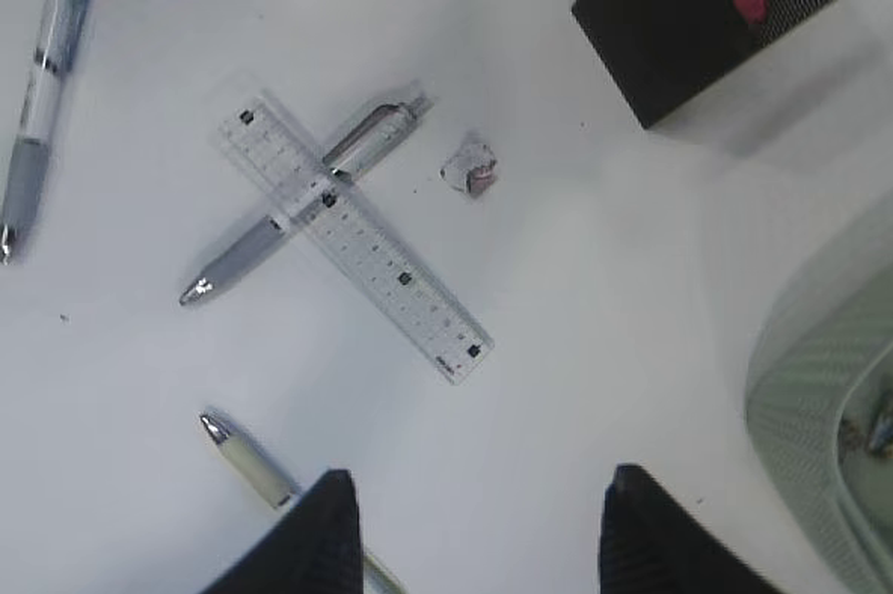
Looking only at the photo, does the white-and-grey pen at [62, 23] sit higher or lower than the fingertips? The white-and-grey pen at [62, 23] is higher in the photo.
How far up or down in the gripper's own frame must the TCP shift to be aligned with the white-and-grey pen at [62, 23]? Shift 6.2 centimeters up.
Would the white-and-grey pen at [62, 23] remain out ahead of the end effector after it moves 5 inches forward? Yes
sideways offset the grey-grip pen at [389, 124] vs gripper It's 3.6 centimeters left.
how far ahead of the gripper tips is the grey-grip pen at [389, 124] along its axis 25.9 centimeters.
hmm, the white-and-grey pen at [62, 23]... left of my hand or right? Confirmed: left.
